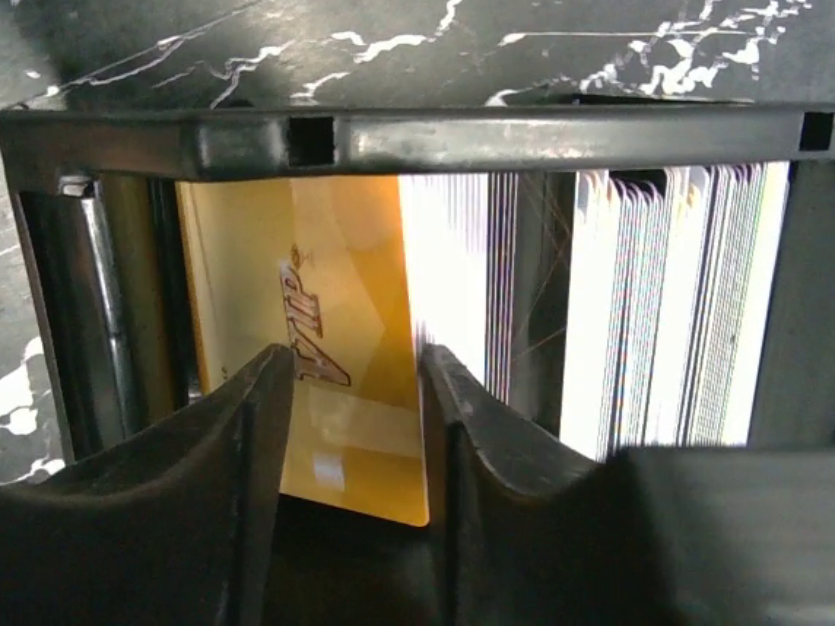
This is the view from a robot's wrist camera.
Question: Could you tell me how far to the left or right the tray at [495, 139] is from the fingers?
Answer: Maybe 24 millimetres to the right.

